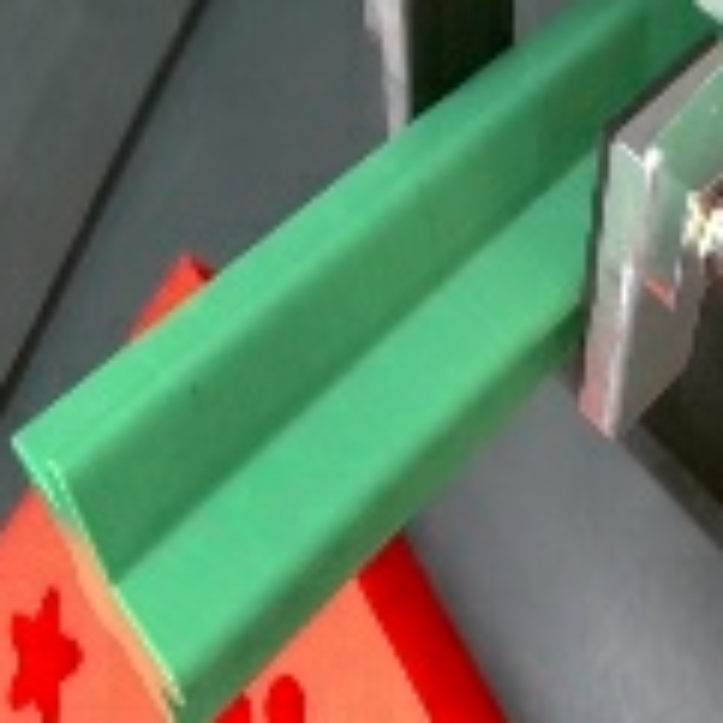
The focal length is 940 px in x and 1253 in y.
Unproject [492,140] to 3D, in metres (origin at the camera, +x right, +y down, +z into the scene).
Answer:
(0.019, -0.024, 0.135)

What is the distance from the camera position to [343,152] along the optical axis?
36.9cm

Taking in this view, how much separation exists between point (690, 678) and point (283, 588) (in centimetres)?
20.2

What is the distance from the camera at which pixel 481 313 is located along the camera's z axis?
0.131 m

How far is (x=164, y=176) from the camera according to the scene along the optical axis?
1.366 ft

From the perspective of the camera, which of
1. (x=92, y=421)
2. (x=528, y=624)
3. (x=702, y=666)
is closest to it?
(x=92, y=421)

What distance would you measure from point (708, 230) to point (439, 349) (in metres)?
0.037

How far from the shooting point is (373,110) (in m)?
0.364

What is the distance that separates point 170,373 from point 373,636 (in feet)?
0.580

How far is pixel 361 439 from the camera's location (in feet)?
0.396

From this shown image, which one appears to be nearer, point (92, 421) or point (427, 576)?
point (92, 421)

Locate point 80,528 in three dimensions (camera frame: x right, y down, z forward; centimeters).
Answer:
(-3.1, 1.4, 10.8)

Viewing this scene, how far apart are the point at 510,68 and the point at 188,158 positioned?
0.936 feet

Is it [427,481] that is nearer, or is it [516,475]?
[427,481]

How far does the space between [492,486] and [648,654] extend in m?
0.067

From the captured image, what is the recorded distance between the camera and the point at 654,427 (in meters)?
0.282

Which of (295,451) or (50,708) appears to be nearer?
(295,451)

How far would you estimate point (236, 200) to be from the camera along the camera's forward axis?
39.4 centimetres

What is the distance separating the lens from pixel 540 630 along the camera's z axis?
0.299m

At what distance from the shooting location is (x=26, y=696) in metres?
0.352

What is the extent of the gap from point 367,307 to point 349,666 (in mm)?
168

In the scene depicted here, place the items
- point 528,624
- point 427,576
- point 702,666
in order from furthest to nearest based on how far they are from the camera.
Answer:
1. point 427,576
2. point 528,624
3. point 702,666

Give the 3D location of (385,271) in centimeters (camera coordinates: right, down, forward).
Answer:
(0.3, -0.9, 12.7)
